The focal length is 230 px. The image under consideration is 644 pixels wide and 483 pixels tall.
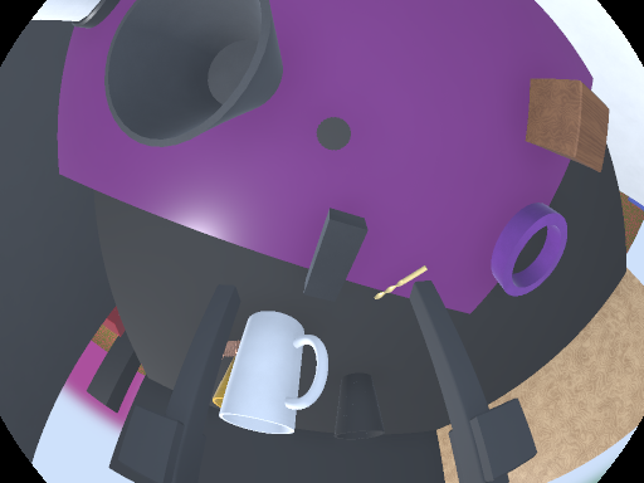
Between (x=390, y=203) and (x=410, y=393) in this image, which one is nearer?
(x=390, y=203)

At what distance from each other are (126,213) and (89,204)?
38.4 cm

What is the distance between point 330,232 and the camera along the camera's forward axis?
0.505 ft

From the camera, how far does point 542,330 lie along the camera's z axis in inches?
10.54

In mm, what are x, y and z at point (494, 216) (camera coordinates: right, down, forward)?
(154, -22, 162)

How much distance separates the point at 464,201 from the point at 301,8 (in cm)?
18.7

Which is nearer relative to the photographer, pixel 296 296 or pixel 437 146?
pixel 437 146

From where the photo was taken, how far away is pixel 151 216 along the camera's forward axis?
0.173 m

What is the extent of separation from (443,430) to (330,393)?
74.2 centimetres

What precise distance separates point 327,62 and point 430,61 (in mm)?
70

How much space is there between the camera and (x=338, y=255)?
0.537 feet

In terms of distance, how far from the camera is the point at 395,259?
0.188 metres

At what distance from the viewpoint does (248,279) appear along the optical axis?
0.205 metres

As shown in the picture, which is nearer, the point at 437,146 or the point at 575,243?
the point at 437,146

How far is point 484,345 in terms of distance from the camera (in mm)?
269

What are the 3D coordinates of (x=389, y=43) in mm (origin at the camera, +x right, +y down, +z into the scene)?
(43, -128, 103)

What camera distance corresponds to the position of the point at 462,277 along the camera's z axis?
0.197 metres

